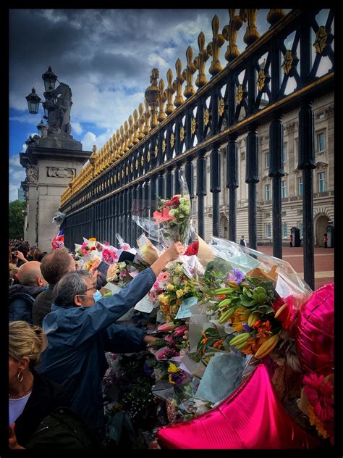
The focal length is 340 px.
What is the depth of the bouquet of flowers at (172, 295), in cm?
209.2
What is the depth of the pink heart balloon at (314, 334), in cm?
116.2
